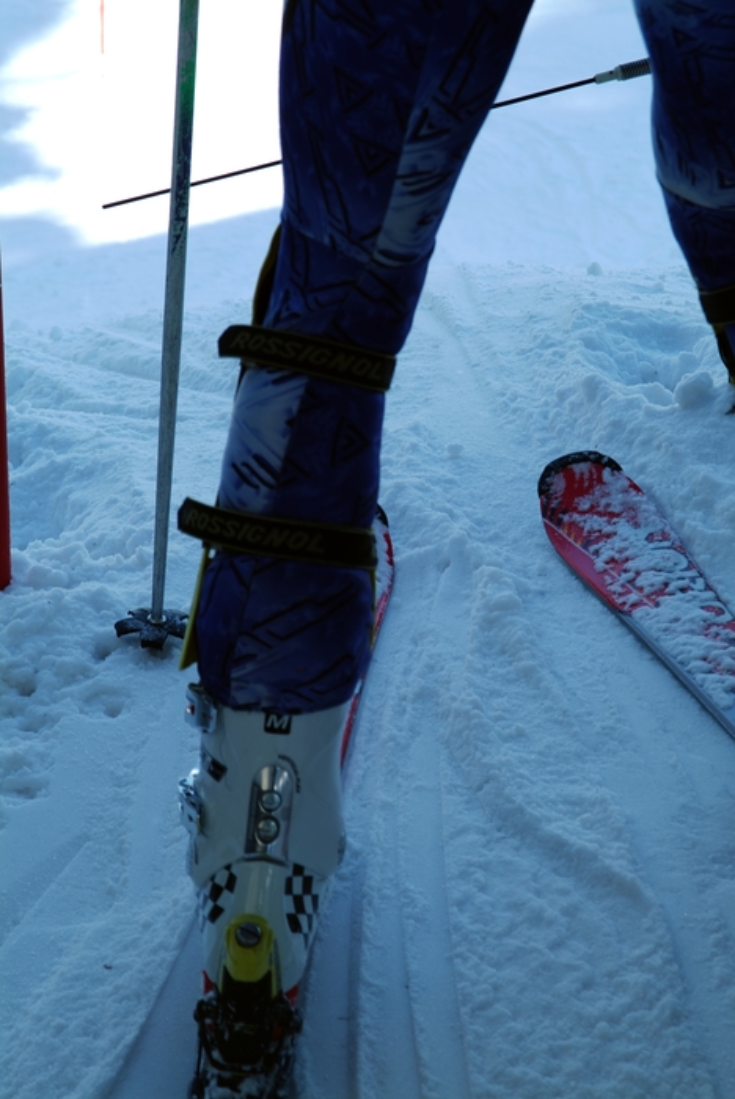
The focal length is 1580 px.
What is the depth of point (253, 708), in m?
1.101
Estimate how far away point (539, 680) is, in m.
1.652
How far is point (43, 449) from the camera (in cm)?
240.4
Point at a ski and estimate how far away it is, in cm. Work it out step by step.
Position in the image: (278, 1011)
Endpoints: (226, 1096), (382, 512)
Size in the image = √((382 − 226)² + (1096 − 512)²) = 604 px
Real size ≈ 40.7 cm
Distance from the camera = focal length × real size ÷ size in the image = 1580 × 40.7 ÷ 604 = 106.5 cm
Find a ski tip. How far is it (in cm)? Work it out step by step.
Position in the image: (574, 462)
Endpoints: (539, 478), (613, 459)
Size in the image = √((613 − 539)² + (478 − 459)²) = 76 px
Real size ≈ 10.0 cm
Distance from the camera = focal length × real size ÷ size in the image = 1580 × 10.0 ÷ 76 = 207.9 cm
